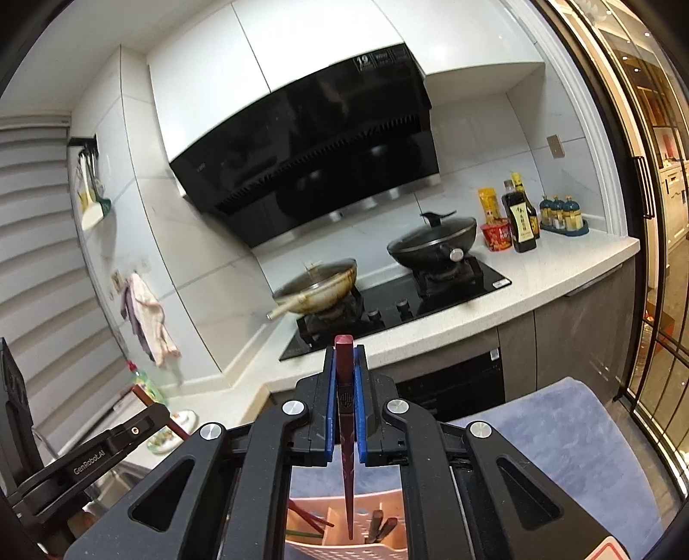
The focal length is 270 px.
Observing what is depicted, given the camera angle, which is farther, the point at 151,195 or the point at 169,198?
the point at 169,198

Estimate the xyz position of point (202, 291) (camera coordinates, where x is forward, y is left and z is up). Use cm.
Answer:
(79.3, 47.7, -0.8)

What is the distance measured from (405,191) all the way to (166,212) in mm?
900

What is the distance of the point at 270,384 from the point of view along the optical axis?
0.72m

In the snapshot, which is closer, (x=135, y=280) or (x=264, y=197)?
(x=135, y=280)

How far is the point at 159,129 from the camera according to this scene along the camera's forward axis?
70.6 centimetres

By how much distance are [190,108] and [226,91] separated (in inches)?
6.22

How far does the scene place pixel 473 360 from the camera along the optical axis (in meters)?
0.64

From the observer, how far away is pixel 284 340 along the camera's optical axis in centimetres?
97.9

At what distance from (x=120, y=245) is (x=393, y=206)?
3.540ft

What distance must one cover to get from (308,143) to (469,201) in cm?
72.8

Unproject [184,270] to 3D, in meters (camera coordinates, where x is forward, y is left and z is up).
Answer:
(0.739, 0.515, 0.060)

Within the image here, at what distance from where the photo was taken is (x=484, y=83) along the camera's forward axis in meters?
0.69

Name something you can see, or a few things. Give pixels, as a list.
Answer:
- blue-grey cloth [572, 435]

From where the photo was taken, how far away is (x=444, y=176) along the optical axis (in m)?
1.02

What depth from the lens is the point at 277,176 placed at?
84.3 centimetres

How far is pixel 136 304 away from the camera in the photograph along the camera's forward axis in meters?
0.66

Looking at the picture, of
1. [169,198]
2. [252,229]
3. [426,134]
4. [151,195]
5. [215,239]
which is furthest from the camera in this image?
[252,229]
